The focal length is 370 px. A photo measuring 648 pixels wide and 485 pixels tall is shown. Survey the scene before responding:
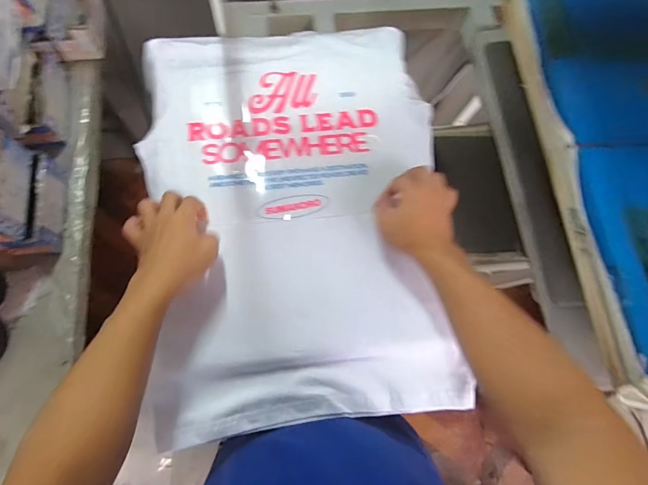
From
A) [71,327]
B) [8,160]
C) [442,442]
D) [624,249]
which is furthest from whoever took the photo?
[442,442]

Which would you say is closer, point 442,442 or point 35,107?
point 35,107

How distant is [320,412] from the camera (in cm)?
49.3

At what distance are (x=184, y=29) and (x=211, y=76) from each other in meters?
0.40

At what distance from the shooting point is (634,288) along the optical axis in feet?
1.43

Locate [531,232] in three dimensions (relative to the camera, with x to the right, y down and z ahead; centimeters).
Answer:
(31.4, -1.6, 60.1)

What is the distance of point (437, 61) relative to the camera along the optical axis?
1.29 meters

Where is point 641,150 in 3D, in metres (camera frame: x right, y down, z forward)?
(0.372, -0.110, 0.473)

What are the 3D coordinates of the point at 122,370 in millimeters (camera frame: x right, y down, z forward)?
(-193, 123, 347)

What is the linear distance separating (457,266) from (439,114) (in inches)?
42.16

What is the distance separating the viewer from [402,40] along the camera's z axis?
2.122 ft

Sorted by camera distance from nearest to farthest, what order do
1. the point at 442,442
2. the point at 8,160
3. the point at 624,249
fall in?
the point at 624,249, the point at 8,160, the point at 442,442

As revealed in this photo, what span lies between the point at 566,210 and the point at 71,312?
2.473ft

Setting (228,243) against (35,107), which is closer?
(228,243)

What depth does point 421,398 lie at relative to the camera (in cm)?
51.3

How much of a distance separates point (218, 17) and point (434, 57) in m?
0.91

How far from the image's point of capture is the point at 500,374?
0.39m

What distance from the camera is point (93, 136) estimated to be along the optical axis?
2.283ft

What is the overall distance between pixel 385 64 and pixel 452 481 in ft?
4.42

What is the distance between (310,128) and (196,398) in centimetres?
41.7

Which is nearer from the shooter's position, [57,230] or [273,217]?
[273,217]

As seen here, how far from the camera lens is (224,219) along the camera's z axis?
52.6cm

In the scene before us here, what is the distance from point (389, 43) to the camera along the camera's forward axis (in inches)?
24.90
